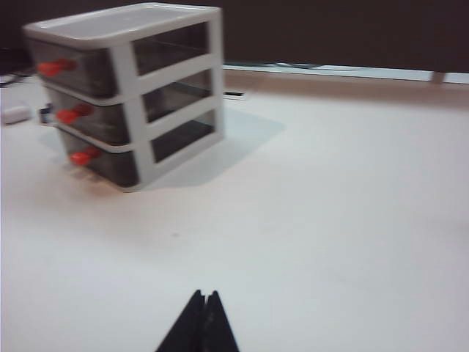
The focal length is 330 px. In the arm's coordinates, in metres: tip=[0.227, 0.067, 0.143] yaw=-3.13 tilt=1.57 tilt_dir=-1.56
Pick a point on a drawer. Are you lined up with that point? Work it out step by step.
Drawer: pixel (116, 166)
Going straight down, the gripper lands: below the picture
Error right in the picture: about -0.125 m
Error up in the picture: about 0.237 m
Picture right, in the arm's axes = (cos(yaw), sin(yaw)) = (cos(-3.13), sin(-3.13)) = (-1.000, -0.012)
Picture up, in the arm's axes = (-sin(yaw), cos(yaw)) = (0.012, -1.000)
Move = error right * picture right + error up * picture up = -0.125 * (-1.000, -0.012) + 0.237 * (0.012, -1.000) = (0.128, -0.235) m
Target = tip + move = (0.227, 0.067) + (0.128, -0.235) = (0.355, -0.168) m
Length of the move = sqrt(0.128^2 + (-0.235)^2) = 0.268 m
Lined up (within 0.02 m)? 0.268 >= 0.02, so no
